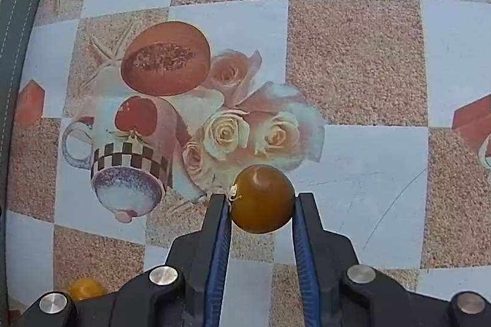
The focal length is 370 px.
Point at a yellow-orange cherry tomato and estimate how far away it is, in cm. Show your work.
Position in the image: (263, 199)
Opposite edges: (260, 164), (264, 234)
Size in pixels = √((264 − 260)² + (234 − 164)²) = 70 px
True size ≈ 2.2 cm
Distance = focal length × true size ÷ size in pixels = 370 × 2.2 ÷ 70 = 11.6 cm
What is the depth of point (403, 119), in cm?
15.4
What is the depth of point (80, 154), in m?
0.189
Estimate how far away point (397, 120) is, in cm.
15.4
